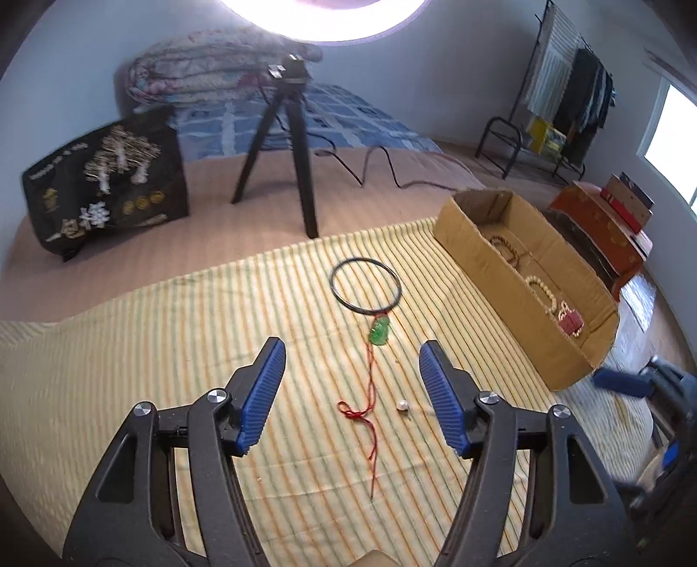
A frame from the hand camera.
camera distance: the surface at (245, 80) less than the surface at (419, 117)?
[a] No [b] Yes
[b]
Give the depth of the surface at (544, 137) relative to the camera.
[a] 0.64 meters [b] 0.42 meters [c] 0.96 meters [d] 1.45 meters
[d]
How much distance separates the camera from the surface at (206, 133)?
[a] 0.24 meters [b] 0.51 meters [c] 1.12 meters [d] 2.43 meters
[b]
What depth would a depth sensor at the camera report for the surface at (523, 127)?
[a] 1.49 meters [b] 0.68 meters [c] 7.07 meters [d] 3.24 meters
[a]
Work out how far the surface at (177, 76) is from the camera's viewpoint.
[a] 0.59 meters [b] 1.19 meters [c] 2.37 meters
[a]
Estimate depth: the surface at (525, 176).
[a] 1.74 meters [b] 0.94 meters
[a]
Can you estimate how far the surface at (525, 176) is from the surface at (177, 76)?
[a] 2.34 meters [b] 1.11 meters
[a]
